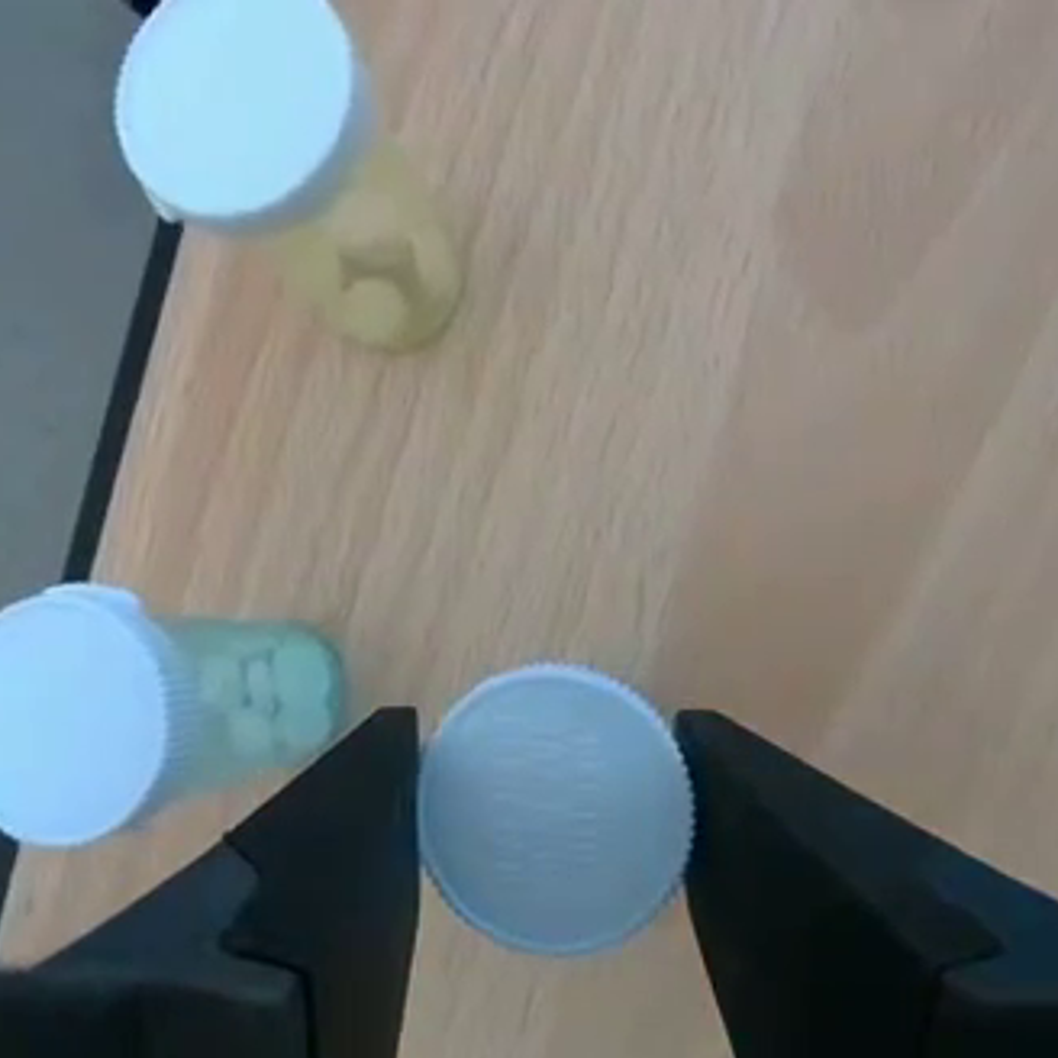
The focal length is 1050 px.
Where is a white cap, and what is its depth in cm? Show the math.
Pixel: (243, 117)
Opposite edges: (117, 116), (372, 116)
Span in the image = 372 - 117 = 255 px
Physical span ≈ 2.7 cm
Depth = focal length × physical span / span in the image = 1050 × 2.7 / 255 = 11.1 cm
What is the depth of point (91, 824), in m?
0.10
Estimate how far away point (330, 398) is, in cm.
16.3
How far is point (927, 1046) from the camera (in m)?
0.06
